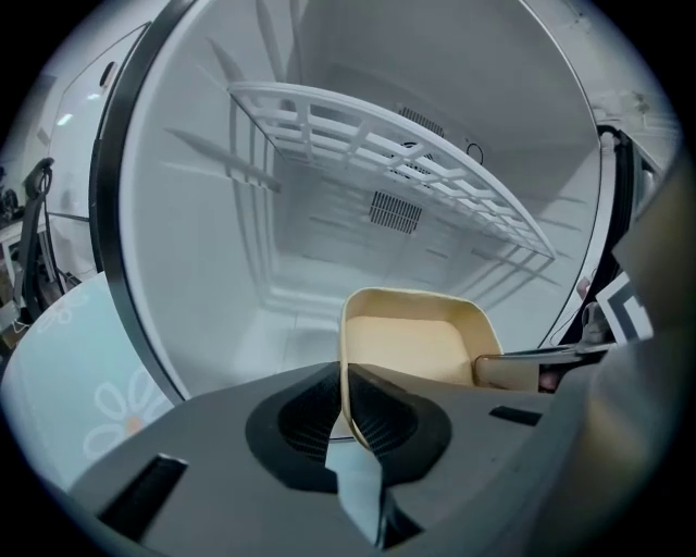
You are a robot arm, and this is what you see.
Question: I'm trying to figure out if the spot at pixel x=346, y=295 or the spot at pixel x=272, y=187 is closer to the camera. Which?
Answer: Of the two, the spot at pixel x=346, y=295 and the spot at pixel x=272, y=187, the one nearest the camera is the spot at pixel x=272, y=187.

Question: i need the depth for the spot at pixel x=311, y=231
Give it in mm.
Answer: Along the camera's viewing axis, the spot at pixel x=311, y=231 is 240 millimeters out.

Question: distance the spot at pixel x=272, y=187 and the spot at pixel x=346, y=295
Give it in mm.
Answer: A straight line from the spot at pixel x=272, y=187 to the spot at pixel x=346, y=295 would be 208 millimeters long.

Question: What distance separates the spot at pixel x=256, y=166 from the camera? Give it in mm.
Answer: Seen from the camera, the spot at pixel x=256, y=166 lies at a depth of 104 millimeters.

Question: How far does the spot at pixel x=410, y=298 sit from the spot at pixel x=409, y=210? Give it in mm.
Answer: The distance from the spot at pixel x=409, y=210 to the spot at pixel x=410, y=298 is 163 millimeters.

